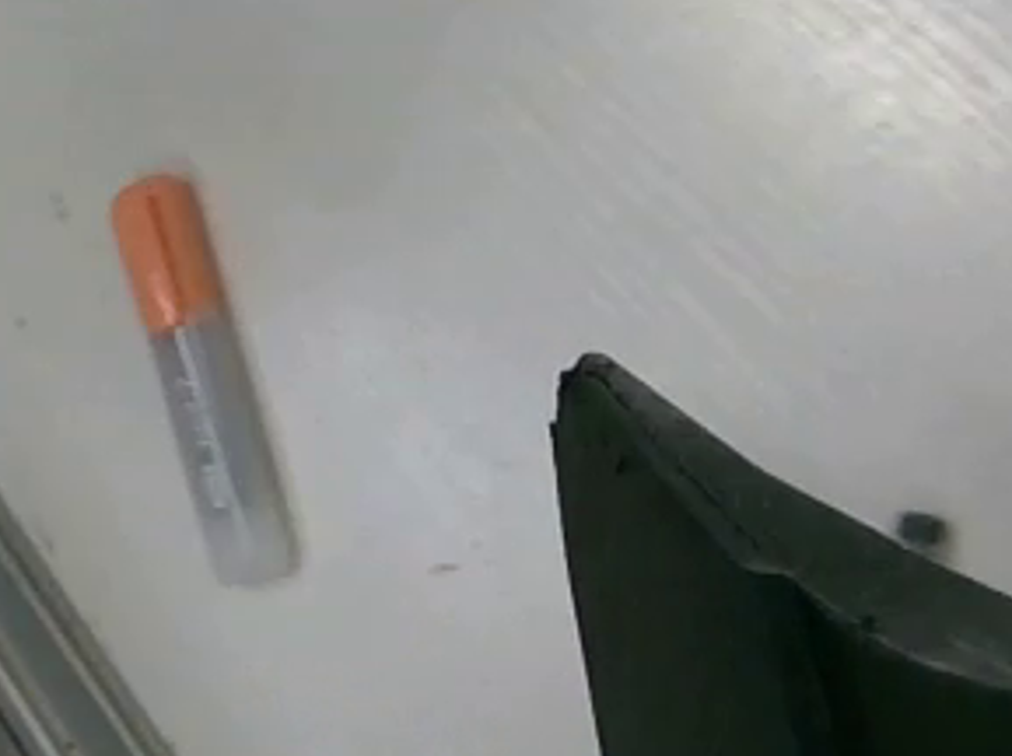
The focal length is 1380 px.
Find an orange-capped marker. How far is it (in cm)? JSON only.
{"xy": [159, 215], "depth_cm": 39.4}
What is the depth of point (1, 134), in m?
0.445
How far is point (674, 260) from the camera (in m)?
0.328
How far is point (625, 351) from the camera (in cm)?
33.4
